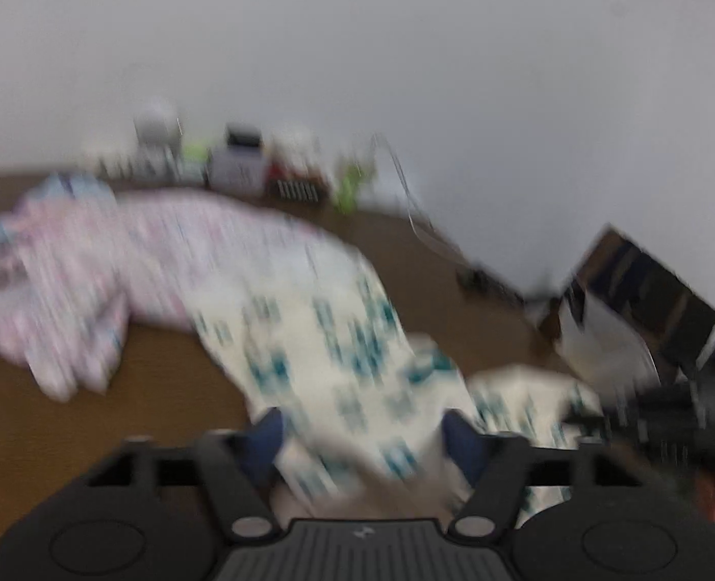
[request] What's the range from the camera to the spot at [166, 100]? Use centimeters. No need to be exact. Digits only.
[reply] 54
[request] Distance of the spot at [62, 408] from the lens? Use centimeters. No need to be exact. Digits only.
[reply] 19
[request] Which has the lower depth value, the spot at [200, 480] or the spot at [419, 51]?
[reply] spot at [200, 480]
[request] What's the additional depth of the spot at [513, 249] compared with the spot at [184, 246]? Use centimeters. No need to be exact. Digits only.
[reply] 65
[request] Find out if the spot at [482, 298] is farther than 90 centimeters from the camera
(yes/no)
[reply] no
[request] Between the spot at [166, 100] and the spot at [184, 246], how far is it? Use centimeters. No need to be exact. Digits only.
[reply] 38
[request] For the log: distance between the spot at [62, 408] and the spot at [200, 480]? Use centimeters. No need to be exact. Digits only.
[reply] 21
